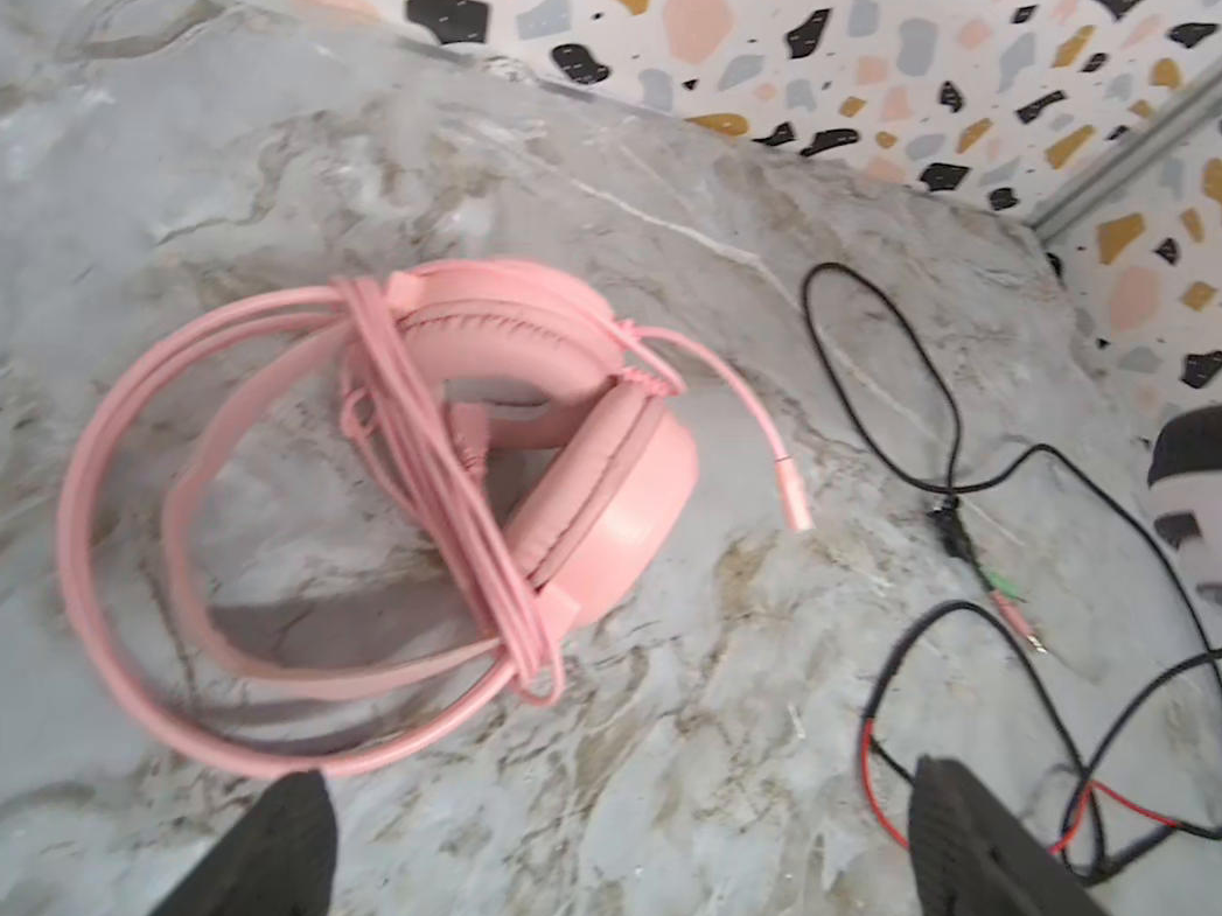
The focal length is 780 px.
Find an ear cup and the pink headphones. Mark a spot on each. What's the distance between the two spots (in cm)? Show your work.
Ear cup: pixel (593, 519), depth ≈ 28.5 cm
Pink headphones: pixel (461, 320), depth ≈ 30.4 cm
Offset across the image ≈ 8.6 cm
Depth offset = 30.4 − 28.5 = 1.9 cm
Distance = √(offset across the image² + depth offset²) = √(8.6² + 1.9²) = 8.8 cm
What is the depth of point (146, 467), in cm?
30.5
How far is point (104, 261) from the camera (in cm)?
33.6
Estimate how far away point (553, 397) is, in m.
0.323
